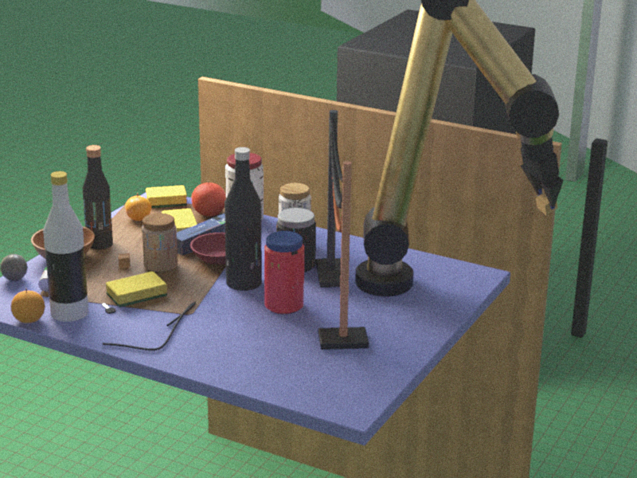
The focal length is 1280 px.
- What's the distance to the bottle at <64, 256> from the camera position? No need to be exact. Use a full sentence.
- The distance between the lens and the bottle at <64, 256> is 2.5 m.
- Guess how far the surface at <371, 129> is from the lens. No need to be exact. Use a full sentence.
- Relative to the camera, the surface at <371, 129> sits at a depth of 3.1 m.
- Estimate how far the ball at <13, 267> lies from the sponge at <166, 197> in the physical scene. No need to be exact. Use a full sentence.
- The segment joining the sponge at <166, 197> and the ball at <13, 267> has a length of 0.5 m.
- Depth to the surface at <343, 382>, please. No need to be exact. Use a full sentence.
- Seen from the camera, the surface at <343, 382> lies at a depth of 2.4 m.
